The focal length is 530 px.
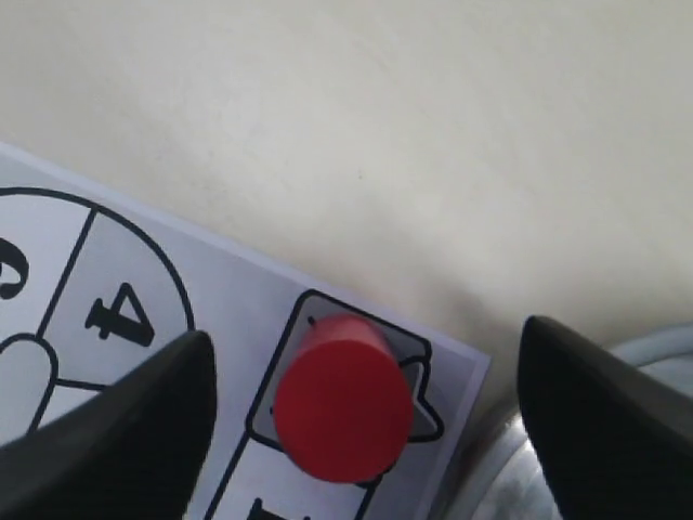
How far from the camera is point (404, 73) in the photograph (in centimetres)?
18.9

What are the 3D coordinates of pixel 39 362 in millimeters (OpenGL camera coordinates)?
(-103, -42, -182)

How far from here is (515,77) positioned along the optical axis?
7.48 inches

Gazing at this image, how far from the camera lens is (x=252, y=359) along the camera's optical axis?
18.4 centimetres

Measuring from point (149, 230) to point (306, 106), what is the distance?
69mm

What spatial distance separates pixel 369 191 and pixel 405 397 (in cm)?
8.0

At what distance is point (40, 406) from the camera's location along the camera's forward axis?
0.182 meters

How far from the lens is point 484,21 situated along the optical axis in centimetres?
19.0

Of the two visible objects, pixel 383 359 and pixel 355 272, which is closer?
pixel 383 359

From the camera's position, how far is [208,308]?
0.603 ft

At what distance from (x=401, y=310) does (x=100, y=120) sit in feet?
0.403

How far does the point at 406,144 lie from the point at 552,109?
0.175ft

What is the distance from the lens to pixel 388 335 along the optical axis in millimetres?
185

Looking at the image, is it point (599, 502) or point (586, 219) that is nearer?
point (599, 502)

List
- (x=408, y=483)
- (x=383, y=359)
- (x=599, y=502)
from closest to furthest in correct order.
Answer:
1. (x=599, y=502)
2. (x=383, y=359)
3. (x=408, y=483)

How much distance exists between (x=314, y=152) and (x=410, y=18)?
5.8cm

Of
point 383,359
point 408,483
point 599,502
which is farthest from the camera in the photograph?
point 408,483

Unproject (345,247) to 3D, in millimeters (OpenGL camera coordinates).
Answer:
(0, -3, -186)

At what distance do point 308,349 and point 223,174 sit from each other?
0.262 ft

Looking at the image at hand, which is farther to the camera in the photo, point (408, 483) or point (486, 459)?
point (408, 483)

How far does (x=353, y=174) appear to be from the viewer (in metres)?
0.187

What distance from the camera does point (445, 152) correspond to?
0.188m

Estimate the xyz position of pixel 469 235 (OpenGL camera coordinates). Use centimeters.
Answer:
(4.4, 0.1, -18.7)
